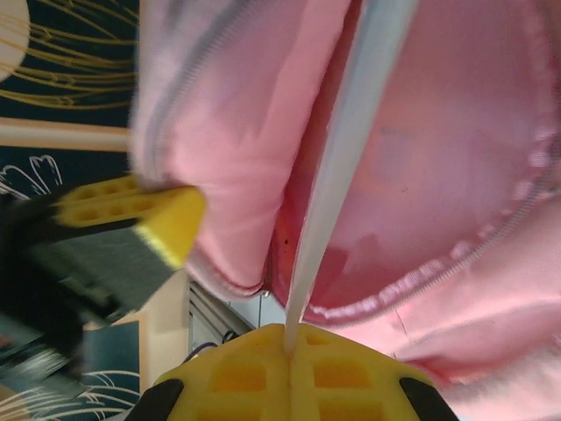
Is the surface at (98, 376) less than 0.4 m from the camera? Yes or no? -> no
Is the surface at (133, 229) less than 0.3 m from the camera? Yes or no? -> yes
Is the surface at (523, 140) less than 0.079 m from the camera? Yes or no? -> no
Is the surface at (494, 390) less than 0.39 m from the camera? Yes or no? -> yes
